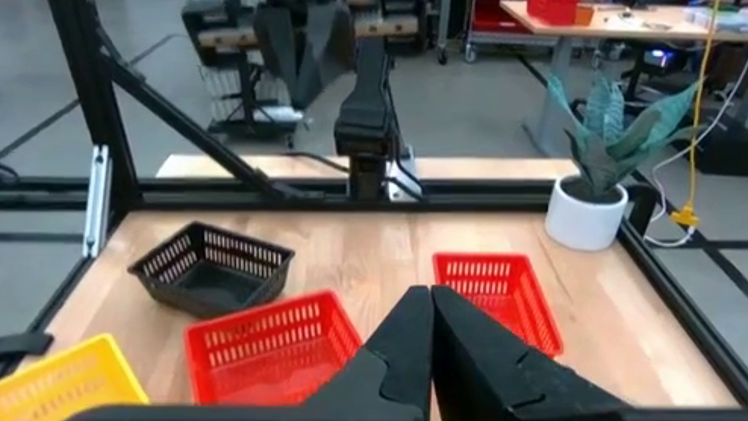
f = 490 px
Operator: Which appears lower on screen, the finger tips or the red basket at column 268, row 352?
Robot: the red basket at column 268, row 352
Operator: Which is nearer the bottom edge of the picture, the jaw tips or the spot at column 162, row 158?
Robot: the jaw tips
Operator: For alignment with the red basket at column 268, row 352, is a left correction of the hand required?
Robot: yep
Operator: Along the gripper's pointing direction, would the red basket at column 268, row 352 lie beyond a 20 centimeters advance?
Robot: yep
